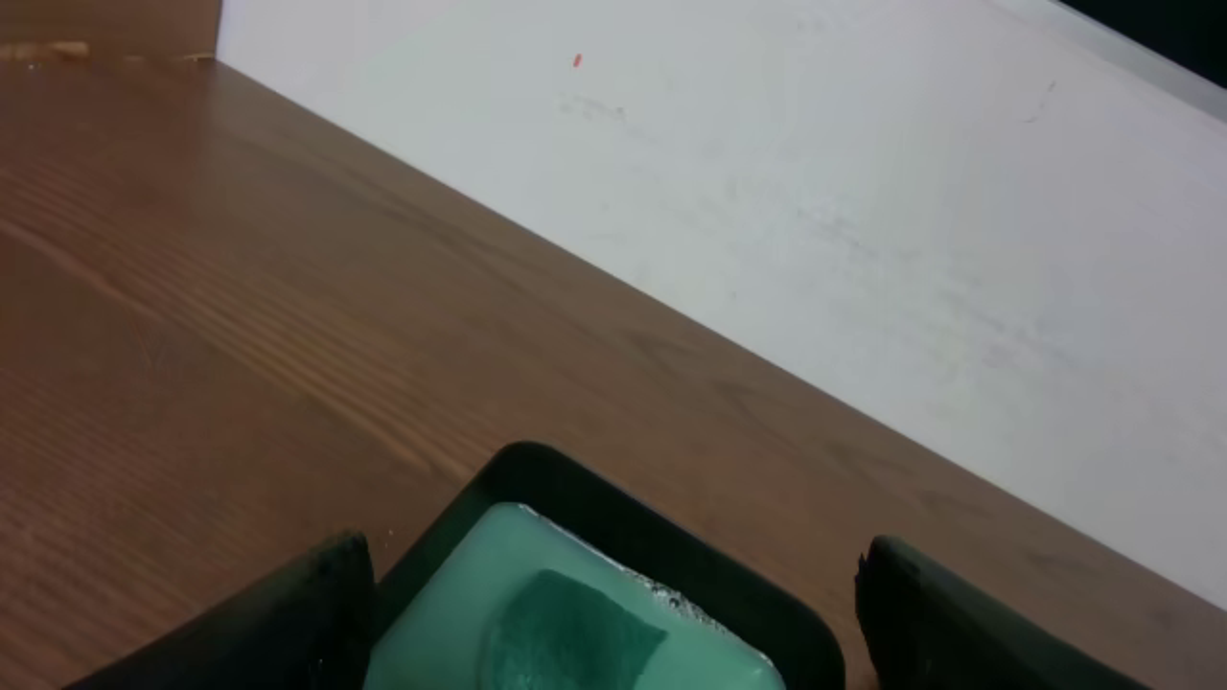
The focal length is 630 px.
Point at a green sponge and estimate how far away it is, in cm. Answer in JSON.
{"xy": [568, 643], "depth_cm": 24.0}
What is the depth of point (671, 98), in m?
0.550
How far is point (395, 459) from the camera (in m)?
0.320
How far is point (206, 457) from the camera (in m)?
0.274
